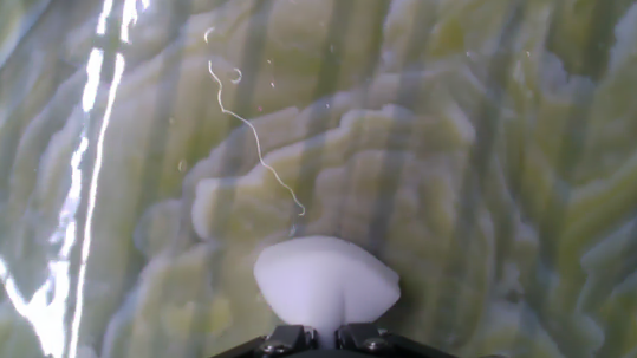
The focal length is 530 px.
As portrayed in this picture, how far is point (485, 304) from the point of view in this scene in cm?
25.8

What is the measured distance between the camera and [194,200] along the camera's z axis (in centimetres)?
27.7

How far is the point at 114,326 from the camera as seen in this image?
0.939 ft

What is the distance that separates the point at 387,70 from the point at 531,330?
14.4 centimetres

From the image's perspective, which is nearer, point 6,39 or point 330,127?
point 330,127

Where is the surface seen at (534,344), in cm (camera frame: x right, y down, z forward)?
(10.4, 8.0, 25.5)

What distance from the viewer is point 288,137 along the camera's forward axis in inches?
10.55

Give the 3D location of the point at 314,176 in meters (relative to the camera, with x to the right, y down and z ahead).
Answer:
(-0.002, -0.001, 0.267)

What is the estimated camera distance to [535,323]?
25.5 cm

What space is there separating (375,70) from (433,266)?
100 mm

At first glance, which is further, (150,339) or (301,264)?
(150,339)

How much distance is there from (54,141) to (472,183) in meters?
0.216

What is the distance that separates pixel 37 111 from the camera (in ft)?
0.940

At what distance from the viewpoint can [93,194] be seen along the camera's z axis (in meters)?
0.284

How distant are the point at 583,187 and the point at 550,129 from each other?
0.031 meters

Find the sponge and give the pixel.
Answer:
(325, 280)

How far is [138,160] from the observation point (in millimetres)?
280

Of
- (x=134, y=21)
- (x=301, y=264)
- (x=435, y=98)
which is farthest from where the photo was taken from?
(x=134, y=21)
